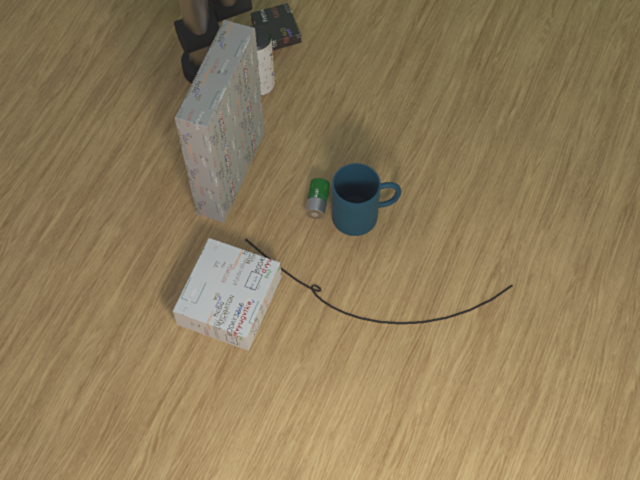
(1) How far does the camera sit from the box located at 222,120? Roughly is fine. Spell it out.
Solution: One hundred forty-seven centimetres.
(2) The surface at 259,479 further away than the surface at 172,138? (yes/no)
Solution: No.
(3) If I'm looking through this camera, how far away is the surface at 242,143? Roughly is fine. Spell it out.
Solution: One hundred sixty-two centimetres.
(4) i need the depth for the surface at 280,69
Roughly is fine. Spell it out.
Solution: One hundred eighty centimetres.
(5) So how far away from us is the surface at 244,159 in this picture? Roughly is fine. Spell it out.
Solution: One hundred sixty-six centimetres.
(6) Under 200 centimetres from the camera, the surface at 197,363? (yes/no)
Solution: Yes.
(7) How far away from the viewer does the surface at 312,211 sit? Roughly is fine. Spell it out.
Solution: One hundred sixty-four centimetres.
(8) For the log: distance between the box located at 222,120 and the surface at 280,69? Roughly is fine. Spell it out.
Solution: Thirty-six centimetres.
